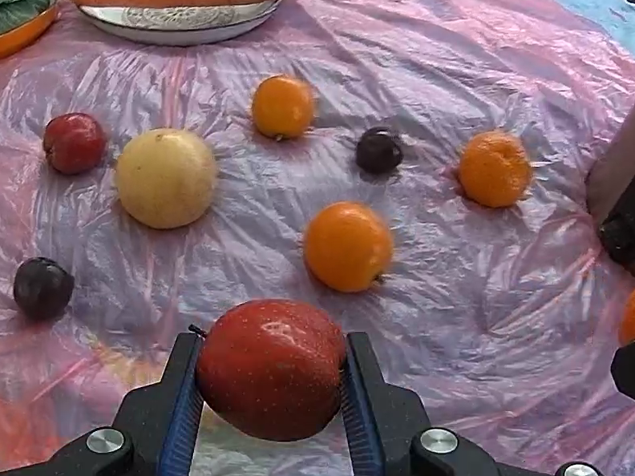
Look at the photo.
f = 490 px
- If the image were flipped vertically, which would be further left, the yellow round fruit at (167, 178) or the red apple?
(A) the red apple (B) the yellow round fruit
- (B)
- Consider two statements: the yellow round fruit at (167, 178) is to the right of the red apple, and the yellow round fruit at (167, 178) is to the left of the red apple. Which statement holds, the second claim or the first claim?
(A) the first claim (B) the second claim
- (B)
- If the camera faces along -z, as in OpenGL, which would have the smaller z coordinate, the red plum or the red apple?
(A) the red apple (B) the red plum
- (B)
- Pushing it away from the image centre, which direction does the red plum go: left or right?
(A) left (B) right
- (A)
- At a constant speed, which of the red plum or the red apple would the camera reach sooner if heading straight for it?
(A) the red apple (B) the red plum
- (A)
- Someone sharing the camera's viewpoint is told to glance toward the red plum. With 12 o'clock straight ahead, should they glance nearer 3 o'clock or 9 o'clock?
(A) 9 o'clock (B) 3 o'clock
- (A)
